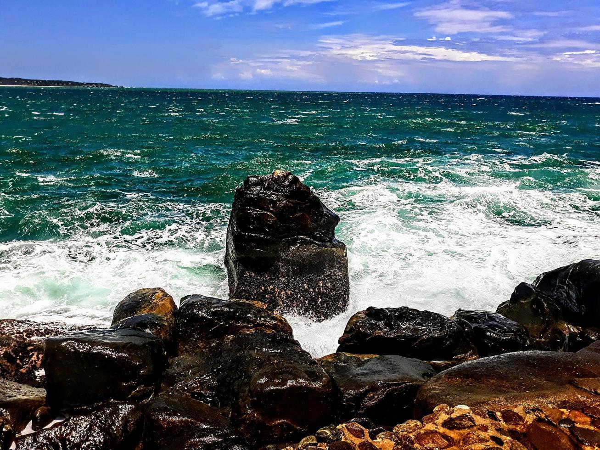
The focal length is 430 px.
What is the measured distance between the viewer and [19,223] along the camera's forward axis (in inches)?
433

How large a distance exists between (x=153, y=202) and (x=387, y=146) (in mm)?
15225

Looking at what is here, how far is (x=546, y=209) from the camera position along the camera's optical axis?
1315 cm

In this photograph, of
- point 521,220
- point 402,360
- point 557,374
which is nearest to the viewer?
point 557,374

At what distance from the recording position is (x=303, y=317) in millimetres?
6992

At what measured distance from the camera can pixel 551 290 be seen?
266 inches

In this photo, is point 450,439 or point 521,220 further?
point 521,220

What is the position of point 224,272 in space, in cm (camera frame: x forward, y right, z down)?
(884, -155, 96)

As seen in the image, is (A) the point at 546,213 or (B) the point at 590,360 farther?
(A) the point at 546,213

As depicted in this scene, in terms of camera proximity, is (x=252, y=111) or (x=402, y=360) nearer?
(x=402, y=360)

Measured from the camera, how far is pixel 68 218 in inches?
452

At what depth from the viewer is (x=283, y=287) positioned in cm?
717

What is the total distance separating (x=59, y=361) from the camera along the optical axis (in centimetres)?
413

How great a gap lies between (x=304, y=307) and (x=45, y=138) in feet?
79.0

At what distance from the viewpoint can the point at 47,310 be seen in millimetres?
7250

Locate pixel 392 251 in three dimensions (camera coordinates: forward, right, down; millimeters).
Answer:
(9914, 2131, 617)

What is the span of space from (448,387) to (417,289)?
467 cm

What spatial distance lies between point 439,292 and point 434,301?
1.31 ft

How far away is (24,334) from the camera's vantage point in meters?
5.39

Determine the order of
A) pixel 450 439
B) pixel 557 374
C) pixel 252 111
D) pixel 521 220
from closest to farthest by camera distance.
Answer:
pixel 450 439 → pixel 557 374 → pixel 521 220 → pixel 252 111

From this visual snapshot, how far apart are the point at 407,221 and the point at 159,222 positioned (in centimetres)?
669

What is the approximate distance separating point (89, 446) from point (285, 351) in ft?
6.52

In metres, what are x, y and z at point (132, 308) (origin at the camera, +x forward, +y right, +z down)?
(5.93, -2.30, 1.15)
